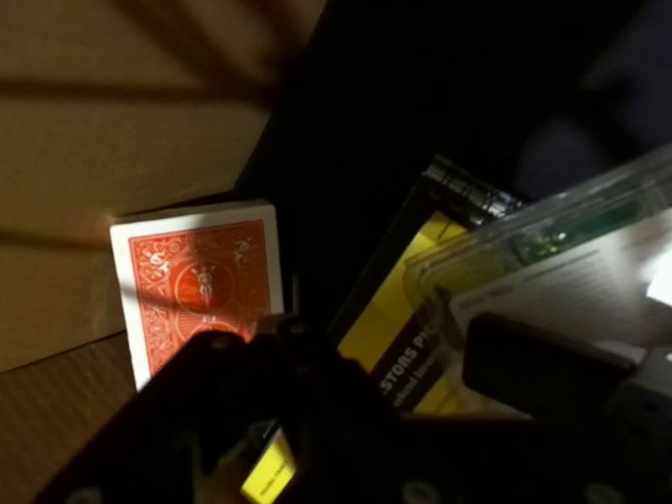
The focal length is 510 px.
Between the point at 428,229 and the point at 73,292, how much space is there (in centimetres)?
15.0

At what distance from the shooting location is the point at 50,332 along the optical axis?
219mm

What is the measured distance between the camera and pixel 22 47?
5.18 inches

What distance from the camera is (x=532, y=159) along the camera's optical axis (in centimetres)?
18.4

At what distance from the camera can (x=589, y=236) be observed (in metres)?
0.141

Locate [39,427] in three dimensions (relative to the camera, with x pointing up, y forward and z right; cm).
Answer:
(-7.3, 20.5, -12.4)

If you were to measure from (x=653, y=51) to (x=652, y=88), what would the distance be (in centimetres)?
1.2

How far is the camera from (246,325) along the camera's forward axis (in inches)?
8.65

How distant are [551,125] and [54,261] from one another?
0.620ft

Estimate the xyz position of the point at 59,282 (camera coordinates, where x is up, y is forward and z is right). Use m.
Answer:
(-0.012, 0.202, -0.113)

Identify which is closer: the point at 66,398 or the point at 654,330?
the point at 654,330

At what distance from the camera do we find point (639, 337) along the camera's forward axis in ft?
0.461

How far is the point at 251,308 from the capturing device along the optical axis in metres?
0.220

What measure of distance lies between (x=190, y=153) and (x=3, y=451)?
139mm

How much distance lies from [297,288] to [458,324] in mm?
85

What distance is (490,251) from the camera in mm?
155

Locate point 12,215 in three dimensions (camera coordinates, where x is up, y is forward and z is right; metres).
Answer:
(0.012, 0.163, -0.108)

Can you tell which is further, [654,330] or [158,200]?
[158,200]

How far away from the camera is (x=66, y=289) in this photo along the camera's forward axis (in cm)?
20.8

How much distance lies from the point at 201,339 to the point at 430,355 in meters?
0.082
